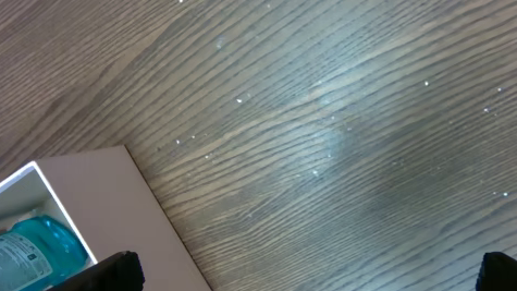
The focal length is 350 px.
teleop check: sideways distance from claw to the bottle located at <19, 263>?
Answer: My estimate is 26.4 centimetres left.
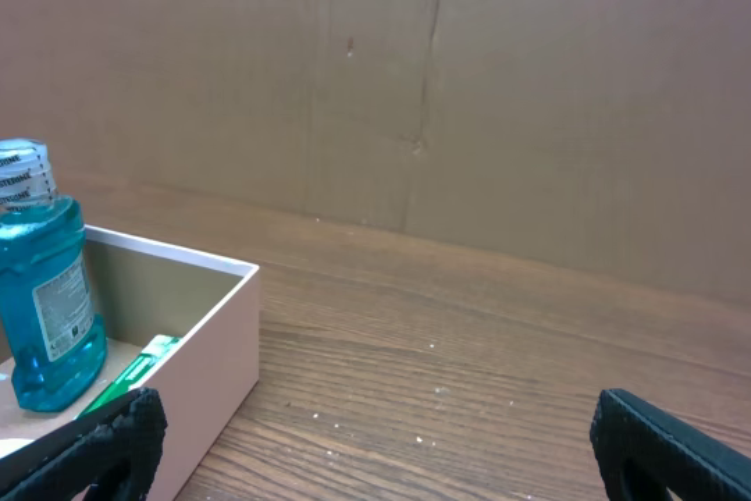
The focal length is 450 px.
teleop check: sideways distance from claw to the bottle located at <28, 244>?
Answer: My estimate is 19.6 centimetres left.
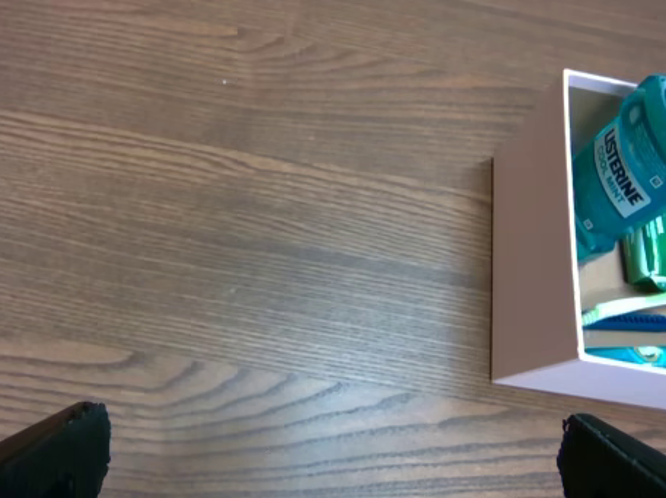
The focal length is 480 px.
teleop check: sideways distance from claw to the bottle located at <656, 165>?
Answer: My estimate is 18.3 centimetres right.
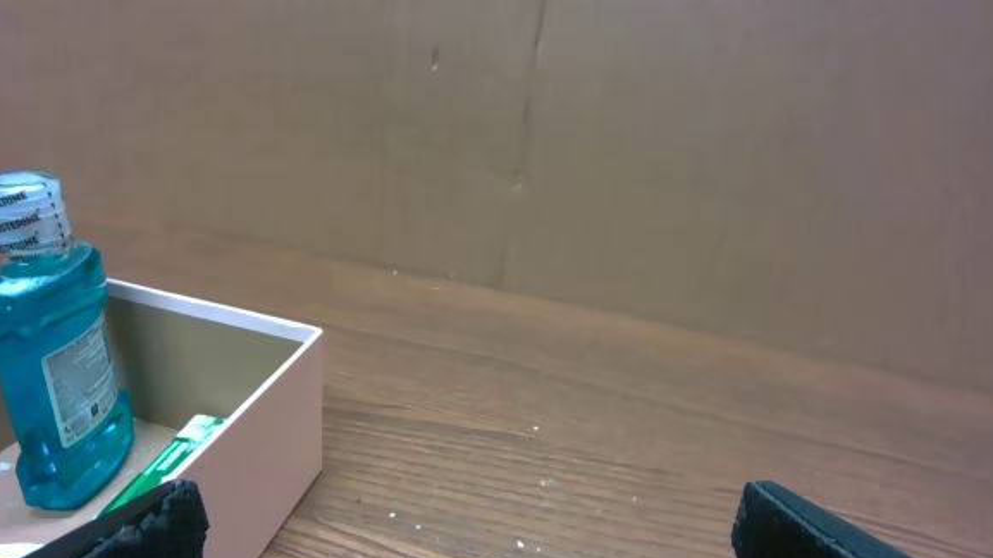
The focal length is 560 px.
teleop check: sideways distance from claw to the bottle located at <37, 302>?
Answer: My estimate is 19.6 centimetres left.
